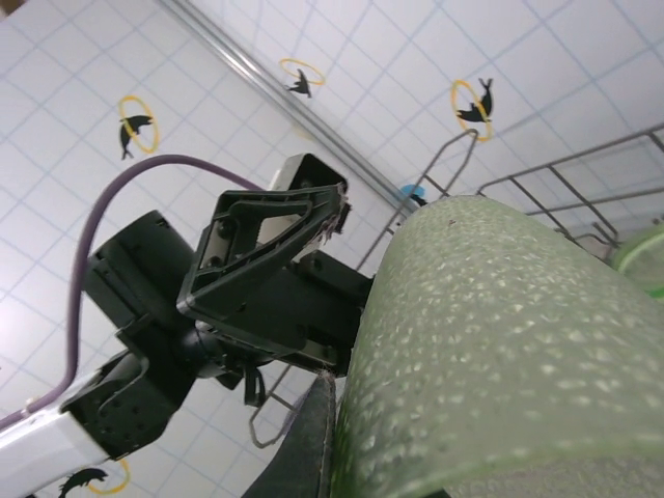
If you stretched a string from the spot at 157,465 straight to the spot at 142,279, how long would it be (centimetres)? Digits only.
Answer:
63.3
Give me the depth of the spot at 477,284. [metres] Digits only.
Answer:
0.074
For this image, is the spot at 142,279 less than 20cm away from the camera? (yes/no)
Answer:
No
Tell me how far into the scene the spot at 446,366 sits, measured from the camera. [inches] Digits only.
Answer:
2.4
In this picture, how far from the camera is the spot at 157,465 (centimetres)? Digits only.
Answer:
73.0
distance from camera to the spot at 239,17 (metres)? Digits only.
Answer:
0.736
